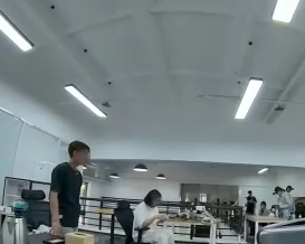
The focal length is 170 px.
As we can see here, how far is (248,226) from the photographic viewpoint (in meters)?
3.87

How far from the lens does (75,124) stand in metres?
5.05

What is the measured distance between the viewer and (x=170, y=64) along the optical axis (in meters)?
3.75

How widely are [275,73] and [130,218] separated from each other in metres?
3.94

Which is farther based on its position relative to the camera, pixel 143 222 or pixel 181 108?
pixel 181 108

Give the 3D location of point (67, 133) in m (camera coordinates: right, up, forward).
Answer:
(-2.324, -0.225, 4.725)

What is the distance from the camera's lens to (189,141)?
4.66 meters

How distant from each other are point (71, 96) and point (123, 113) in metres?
1.66

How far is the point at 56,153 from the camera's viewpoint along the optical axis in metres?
4.28

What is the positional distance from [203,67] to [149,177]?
426.3cm

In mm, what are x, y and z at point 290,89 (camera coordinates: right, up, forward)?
(2790, 907, 2901)

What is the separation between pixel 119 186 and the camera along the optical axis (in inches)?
250.03

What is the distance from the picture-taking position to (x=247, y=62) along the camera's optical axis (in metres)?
3.05

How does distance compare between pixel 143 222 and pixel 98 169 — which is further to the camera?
pixel 98 169

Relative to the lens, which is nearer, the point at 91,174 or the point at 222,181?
the point at 222,181

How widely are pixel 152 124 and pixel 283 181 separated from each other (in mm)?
4746

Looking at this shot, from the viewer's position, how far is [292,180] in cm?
416.5
